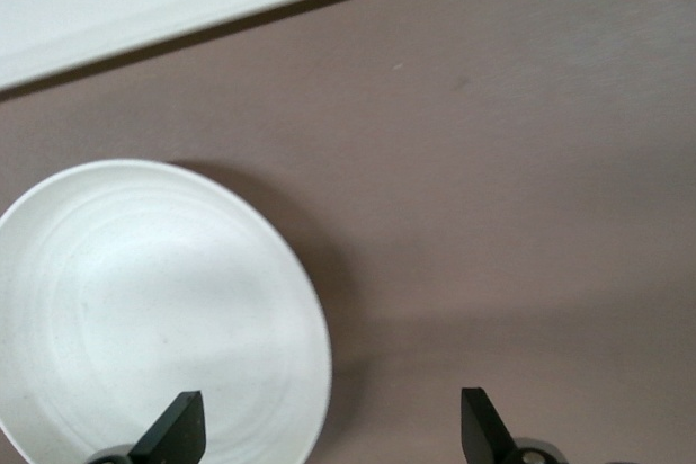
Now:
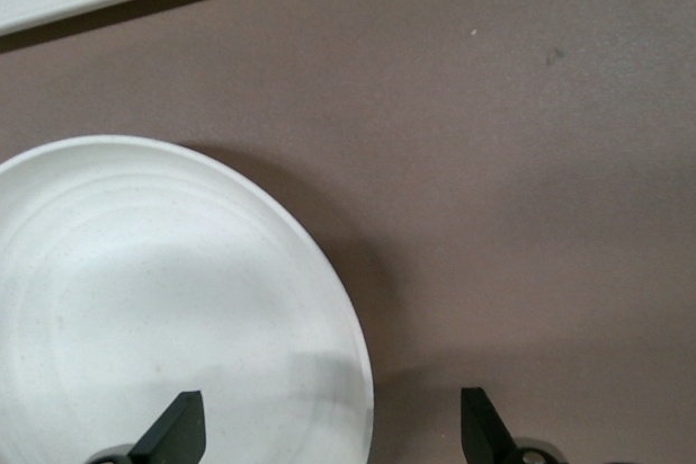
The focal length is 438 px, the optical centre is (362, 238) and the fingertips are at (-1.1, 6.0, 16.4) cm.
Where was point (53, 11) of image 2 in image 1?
[68, 63]
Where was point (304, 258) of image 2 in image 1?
[275, 249]
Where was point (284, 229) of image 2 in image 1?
[258, 228]
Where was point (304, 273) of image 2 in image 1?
[276, 260]
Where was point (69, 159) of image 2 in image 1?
[86, 179]
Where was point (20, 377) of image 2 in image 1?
[55, 353]
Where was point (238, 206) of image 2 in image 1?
[222, 210]
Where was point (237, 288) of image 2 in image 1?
[224, 274]
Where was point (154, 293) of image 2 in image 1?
[159, 280]
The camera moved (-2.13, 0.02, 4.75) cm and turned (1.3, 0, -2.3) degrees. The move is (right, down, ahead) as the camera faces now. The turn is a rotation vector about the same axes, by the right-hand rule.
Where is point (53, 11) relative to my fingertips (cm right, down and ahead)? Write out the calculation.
Match in image 1: (68, 63)
Lens distortion: small
Without the rotation = (68, 63) rotated by (-1.3, 0, 2.3) degrees = (78, 63)
Shift in y = 63 - 11 = 52 px
Pixels from centre = 63 - 238 = -175 px
Depth = (focal length * move down - pixels from centre * move ahead) / shift = (438 * 0.02 - (-175) * 4.75) / 52 = (8.76 - (-831.25)) / 52 = 840.01 / 52 = 16.2 cm
Right of the camera: about -11.6 cm
Down from the camera: about -8.5 cm
Offset = (right, down, depth) - fingertips = (-11.6, -8.5, 16.2) - (-1.1, 6.0, 16.4) = (-10.5, -14.5, -0.2) cm
Is that point where the fingertips would close? no
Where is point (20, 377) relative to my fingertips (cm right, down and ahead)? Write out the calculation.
Match in image 1: (55, 353)
Lens distortion: small, but there's too little parallax to triangulate reliably
Depth by eye: about 19.9 cm
Right of the camera: about -15.7 cm
Down from the camera: about 6.4 cm
Offset = (right, down, depth) - fingertips = (-15.7, 6.4, 19.9) - (-1.1, 6.0, 16.4) = (-14.6, 0.4, 3.5) cm
Is that point where the fingertips would close? no
